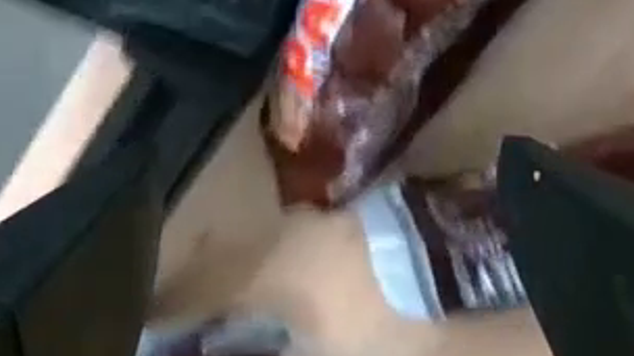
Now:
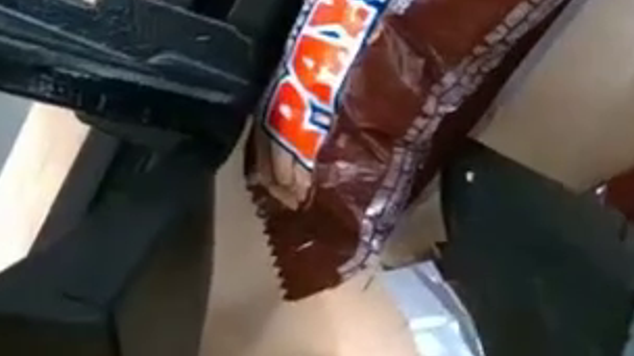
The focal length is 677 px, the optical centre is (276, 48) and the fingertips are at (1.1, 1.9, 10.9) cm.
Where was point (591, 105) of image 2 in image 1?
[561, 86]
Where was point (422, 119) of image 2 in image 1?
[402, 65]
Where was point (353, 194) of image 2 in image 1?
[341, 129]
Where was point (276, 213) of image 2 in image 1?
[282, 155]
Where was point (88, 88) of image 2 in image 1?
[140, 23]
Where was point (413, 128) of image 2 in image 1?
[395, 73]
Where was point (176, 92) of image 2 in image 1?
[208, 43]
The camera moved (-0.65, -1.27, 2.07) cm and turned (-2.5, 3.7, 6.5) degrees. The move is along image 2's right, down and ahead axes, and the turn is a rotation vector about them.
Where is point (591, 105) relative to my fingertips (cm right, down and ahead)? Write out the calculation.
Same point in image 1: (561, 86)
Lens distortion: small
Without the rotation = (561, 86) rotated by (2.5, -3.7, -6.5) degrees = (512, 27)
Shift in x = 512 − 591 = -79 px
Pixels from centre = 512 − 276 = 236 px
Depth = (focal length × move right − pixels from centre × move ahead) ÷ shift = (677 × (-0.65) − 236 × 2.07) ÷ (-79) = (-440.05 − 488.52) ÷ (-79) = -928.57 ÷ (-79) = 11.8 cm
Right of the camera = (x − centre x) × depth ÷ focal length = (591 − 276) × 11.8 ÷ 677 = 5.5 cm
Down from the camera = (y − centre y) × depth ÷ focal length = (105 − 48) × 11.8 ÷ 677 = 1.0 cm
Offset = (right, down, depth) − fingertips = (5.5, 1.0, 11.8) − (1.1, 1.9, 10.9) = (4.4, -0.9, 0.9) cm
Between the fingers? maybe
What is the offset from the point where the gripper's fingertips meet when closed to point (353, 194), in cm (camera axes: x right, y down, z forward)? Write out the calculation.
Same point in image 1: (341, 129)
Lens distortion: small
Without the rotation = (341, 129) rotated by (2.5, -3.7, -6.5) degrees = (304, 94)
Shift in y = 94 − 194 = -100 px
Pixels from centre = 94 − 48 = 46 px
Depth = (focal length × move down − pixels from centre × move ahead) ÷ shift = (677 × (-1.27) − 46 × 2.07) ÷ (-100) = (-859.79 − 95.22) ÷ (-100) = -955.01 ÷ (-100) = 9.6 cm
Right of the camera = (x − centre x) × depth ÷ focal length = (353 − 276) × 9.6 ÷ 677 = 1.1 cm
Down from the camera = (y − centre y) × depth ÷ focal length = (194 − 48) × 9.6 ÷ 677 = 2.1 cm
Offset = (right, down, depth) − fingertips = (1.1, 2.1, 9.6) − (1.1, 1.9, 10.9) = (0.0, 0.2, -1.3) cm
Between the fingers? yes
